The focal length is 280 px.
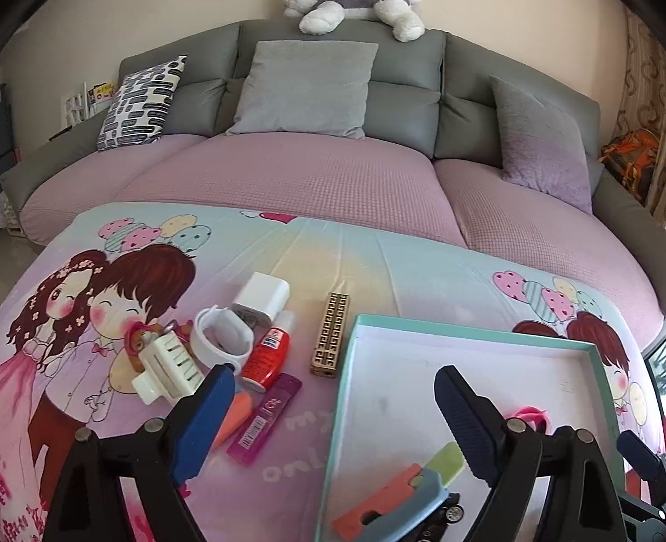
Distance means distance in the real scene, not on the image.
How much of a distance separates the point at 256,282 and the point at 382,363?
0.134 meters

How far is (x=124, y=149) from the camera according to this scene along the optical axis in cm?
72.5

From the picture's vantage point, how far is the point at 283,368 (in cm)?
21.3

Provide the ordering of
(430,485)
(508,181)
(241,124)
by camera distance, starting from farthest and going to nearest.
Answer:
(241,124) > (508,181) > (430,485)

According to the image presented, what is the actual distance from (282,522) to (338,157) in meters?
0.623

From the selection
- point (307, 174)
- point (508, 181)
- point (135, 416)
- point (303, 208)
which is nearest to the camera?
point (135, 416)

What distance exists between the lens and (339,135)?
71.0 cm

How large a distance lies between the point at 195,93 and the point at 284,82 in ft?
1.444

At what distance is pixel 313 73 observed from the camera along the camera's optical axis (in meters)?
0.669

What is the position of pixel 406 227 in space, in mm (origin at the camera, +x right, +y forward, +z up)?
(115, 417, 69)

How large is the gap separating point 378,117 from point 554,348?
794 mm

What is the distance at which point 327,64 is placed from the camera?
2.192 ft

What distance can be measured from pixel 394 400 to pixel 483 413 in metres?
0.139

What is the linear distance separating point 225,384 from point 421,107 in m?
0.961

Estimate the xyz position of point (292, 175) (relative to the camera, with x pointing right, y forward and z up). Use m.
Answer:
(-0.076, 0.501, 0.183)

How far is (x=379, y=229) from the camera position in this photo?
1.322 feet

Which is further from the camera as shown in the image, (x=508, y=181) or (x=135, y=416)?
(x=508, y=181)

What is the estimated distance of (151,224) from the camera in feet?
1.152

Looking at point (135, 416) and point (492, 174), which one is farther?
point (492, 174)

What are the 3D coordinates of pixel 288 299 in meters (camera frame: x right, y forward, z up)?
(-0.043, 0.268, -0.028)

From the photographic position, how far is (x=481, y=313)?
270 millimetres

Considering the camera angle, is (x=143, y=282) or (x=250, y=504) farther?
(x=143, y=282)

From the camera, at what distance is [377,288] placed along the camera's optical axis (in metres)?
0.286
